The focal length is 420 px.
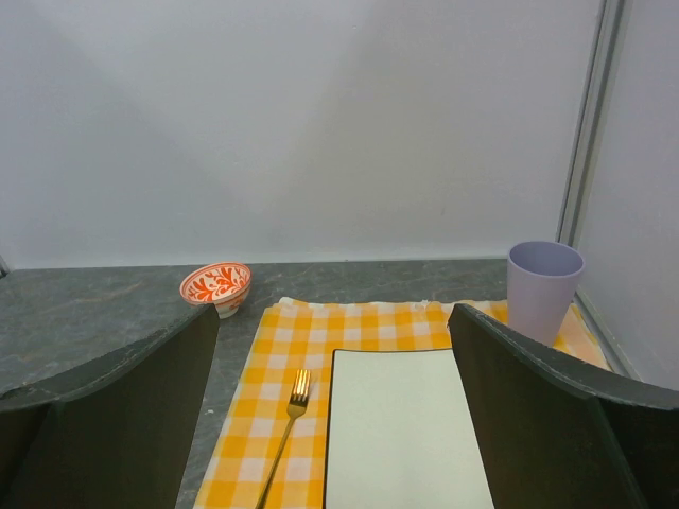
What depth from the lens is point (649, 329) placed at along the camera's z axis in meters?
0.511

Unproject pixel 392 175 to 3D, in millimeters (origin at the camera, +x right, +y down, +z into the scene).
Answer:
(95, -140, 727)

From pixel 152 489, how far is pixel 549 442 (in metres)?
0.090

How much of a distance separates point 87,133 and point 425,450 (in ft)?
2.500

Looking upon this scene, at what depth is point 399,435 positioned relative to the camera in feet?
1.448

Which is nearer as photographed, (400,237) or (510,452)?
(510,452)

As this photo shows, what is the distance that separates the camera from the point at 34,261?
0.909m

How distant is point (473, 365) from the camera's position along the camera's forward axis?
12.6cm

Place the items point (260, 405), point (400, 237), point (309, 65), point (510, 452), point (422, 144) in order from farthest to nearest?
point (400, 237) → point (422, 144) → point (309, 65) → point (260, 405) → point (510, 452)

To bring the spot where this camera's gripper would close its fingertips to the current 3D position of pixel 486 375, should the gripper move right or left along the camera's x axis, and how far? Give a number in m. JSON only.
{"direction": "right", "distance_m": 0.043}

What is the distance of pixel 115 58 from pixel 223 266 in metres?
0.385

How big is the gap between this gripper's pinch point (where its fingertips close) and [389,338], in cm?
45.3

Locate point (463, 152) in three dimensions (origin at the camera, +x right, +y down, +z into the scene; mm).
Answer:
(210, -173, 693)

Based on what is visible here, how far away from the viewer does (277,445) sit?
0.456 m

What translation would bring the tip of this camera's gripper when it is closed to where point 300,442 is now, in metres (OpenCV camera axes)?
(-0.039, 0.186, 0.308)

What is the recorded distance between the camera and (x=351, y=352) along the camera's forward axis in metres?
0.544

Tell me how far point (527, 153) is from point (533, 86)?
0.344 feet

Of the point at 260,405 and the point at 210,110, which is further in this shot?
the point at 210,110

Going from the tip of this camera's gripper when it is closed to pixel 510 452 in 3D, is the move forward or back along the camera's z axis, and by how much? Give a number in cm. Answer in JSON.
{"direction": "back", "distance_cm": 4.9}

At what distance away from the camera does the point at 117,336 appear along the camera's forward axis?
659 mm

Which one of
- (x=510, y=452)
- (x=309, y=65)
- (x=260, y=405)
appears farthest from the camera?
(x=309, y=65)

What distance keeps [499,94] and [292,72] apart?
32.8 cm

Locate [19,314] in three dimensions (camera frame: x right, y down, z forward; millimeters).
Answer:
(-577, 107, 744)

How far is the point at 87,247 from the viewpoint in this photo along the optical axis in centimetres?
87.5

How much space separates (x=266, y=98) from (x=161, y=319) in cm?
40.6

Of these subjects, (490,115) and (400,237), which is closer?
(490,115)

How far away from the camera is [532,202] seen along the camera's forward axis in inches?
28.49
